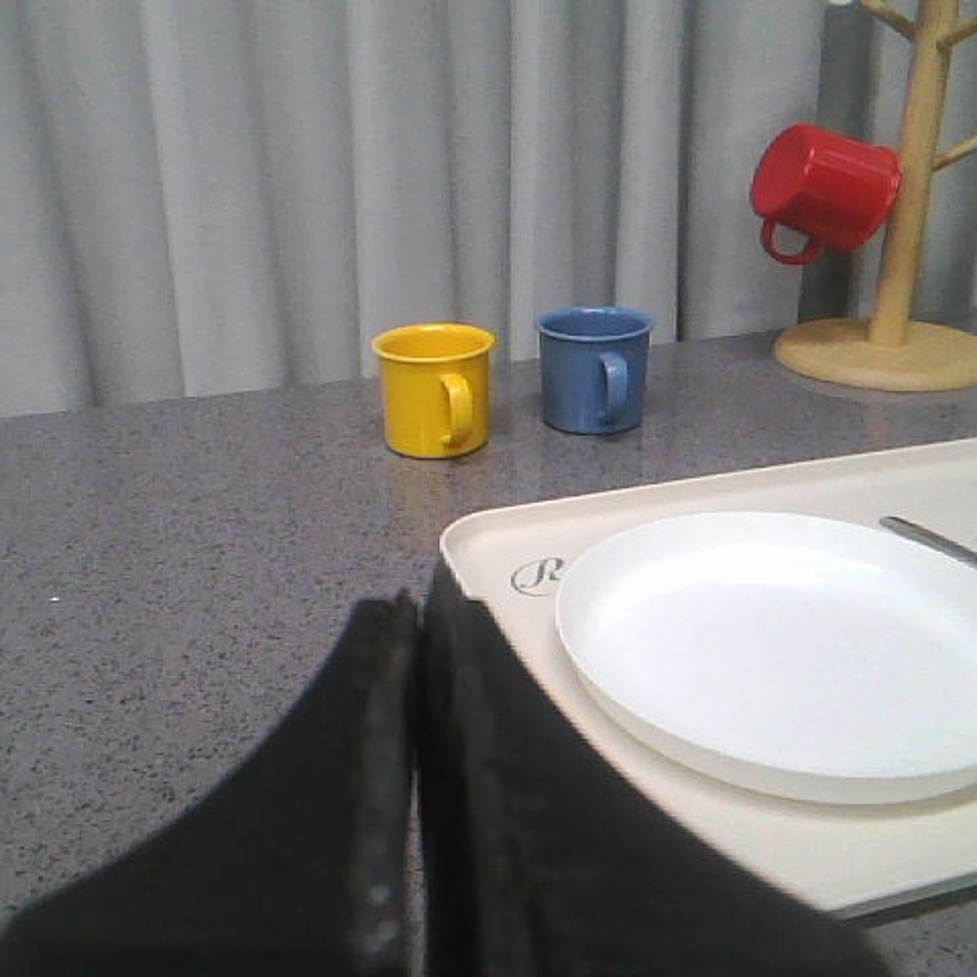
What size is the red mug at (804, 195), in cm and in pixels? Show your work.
Actual size: about 9.6 cm
Edges: (753, 180), (883, 219)
Size in the image = sqrt((883 - 753)^2 + (219 - 180)^2) = 136 px
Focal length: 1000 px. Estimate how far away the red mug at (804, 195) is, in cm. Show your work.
Depth = focal length * actual size / size in the image = 1000 * 9.6 / 136 = 70.6 cm
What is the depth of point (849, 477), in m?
0.57
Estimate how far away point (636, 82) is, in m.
0.77
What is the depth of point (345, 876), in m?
0.06
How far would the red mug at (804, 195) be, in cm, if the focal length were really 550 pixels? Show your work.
Depth = focal length * actual size / size in the image = 550 * 9.6 / 136 = 38.8 cm
